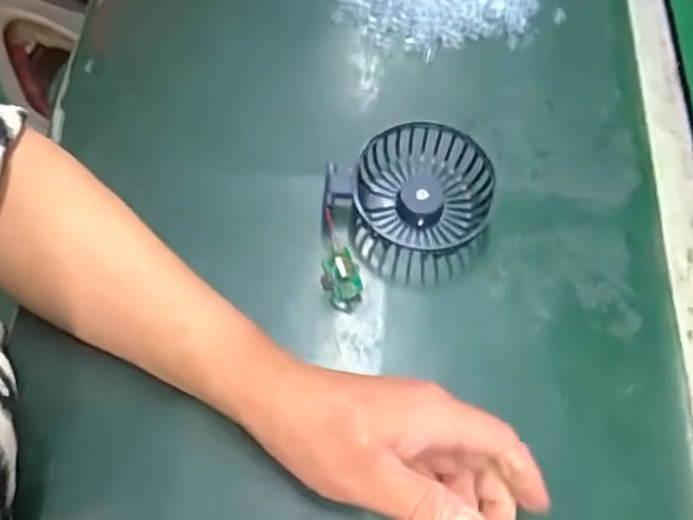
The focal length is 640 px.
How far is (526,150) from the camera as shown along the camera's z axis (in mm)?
430

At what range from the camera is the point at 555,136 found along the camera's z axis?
1.416 ft

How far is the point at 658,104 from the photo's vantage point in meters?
0.451

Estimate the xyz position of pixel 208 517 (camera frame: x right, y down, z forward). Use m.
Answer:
(-0.076, 0.141, 0.348)

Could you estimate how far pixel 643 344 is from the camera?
0.377 m

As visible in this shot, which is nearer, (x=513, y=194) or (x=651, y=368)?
(x=651, y=368)

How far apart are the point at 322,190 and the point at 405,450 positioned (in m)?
0.189

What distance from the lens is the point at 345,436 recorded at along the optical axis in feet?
0.922

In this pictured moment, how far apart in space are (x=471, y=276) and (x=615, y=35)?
22.5 cm

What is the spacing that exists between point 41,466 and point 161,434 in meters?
0.064

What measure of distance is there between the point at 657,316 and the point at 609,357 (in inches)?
1.59

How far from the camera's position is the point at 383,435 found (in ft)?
0.930

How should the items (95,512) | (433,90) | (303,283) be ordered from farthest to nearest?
(433,90)
(303,283)
(95,512)

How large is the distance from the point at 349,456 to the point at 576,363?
0.563ft

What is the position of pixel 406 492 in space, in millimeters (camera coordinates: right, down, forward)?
(26, 100, 275)

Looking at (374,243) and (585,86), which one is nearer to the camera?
(374,243)

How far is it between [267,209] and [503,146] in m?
0.165

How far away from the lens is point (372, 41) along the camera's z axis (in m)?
0.471

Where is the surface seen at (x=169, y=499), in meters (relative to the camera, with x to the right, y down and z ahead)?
(-0.097, 0.132, 0.350)

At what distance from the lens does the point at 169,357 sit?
31.9cm

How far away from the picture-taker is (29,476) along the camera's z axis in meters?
0.343

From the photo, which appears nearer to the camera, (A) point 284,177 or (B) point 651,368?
(B) point 651,368

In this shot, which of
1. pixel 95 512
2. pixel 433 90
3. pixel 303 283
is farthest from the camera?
pixel 433 90
